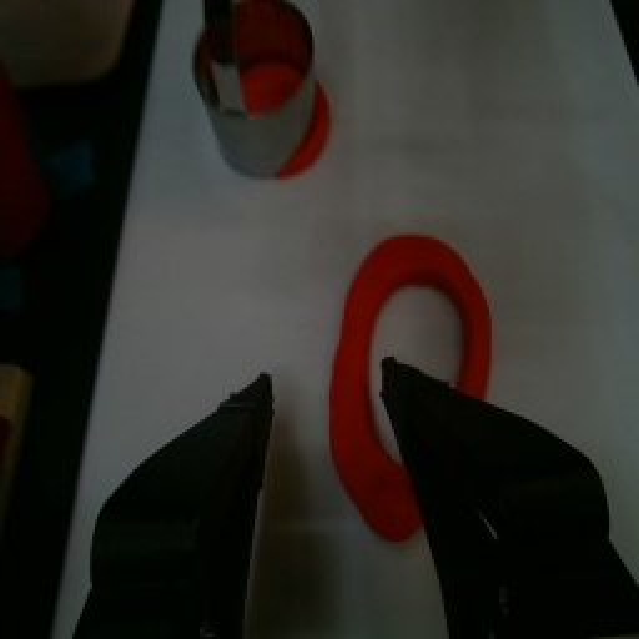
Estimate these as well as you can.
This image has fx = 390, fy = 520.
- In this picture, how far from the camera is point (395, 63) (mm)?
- The z-distance from the camera to point (395, 63) is 246 mm.
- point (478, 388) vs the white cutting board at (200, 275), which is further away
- When point (478, 388) and the white cutting board at (200, 275) are compared by camera distance, the farther is the white cutting board at (200, 275).
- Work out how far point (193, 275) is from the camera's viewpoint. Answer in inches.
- Along the camera's viewing axis, point (193, 275) is 7.9 in out.
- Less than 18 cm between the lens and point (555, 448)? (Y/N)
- Y
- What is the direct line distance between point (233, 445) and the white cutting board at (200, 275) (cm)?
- The direct distance between point (233, 445) and the white cutting board at (200, 275) works out to 12.1 cm.
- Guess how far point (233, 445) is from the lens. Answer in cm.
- The depth of point (233, 445) is 9.4 cm.
